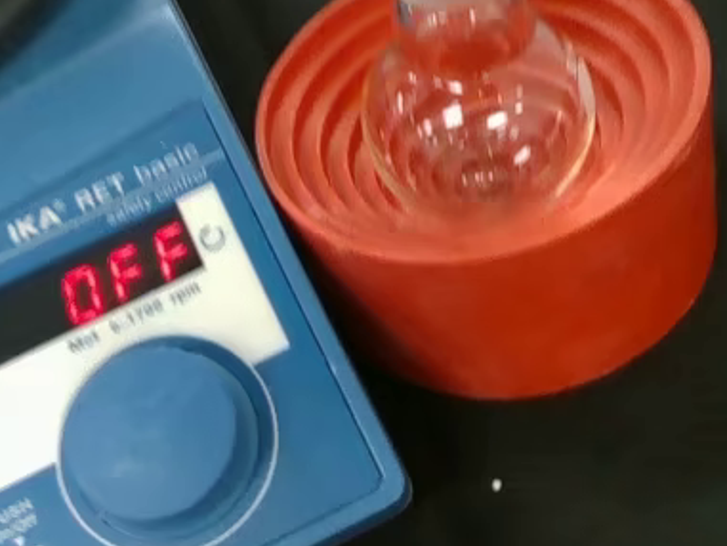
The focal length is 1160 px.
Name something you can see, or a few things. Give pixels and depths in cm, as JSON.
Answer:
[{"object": "round-bottom flask", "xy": [477, 88], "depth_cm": 22.9}, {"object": "red ribbed stand", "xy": [518, 258], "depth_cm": 21.2}]

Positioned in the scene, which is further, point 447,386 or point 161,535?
point 447,386

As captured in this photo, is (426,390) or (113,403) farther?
(426,390)

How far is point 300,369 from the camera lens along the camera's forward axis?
8.67 inches

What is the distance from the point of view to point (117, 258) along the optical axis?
233mm

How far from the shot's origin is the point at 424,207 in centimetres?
24.5

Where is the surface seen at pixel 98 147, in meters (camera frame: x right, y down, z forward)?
(-0.056, -0.026, 0.243)

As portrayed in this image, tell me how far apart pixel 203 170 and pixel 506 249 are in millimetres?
66

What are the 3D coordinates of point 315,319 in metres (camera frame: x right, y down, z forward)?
(-0.009, 0.009, 0.223)

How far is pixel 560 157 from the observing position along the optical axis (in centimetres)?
23.8

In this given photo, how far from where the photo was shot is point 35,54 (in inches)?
10.37

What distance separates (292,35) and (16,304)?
0.464ft

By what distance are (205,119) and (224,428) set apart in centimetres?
7.1

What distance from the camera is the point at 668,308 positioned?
0.800ft

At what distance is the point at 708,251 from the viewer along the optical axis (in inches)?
9.93

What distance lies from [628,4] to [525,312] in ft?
0.24

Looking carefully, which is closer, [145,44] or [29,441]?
[29,441]

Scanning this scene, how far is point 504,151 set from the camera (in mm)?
235
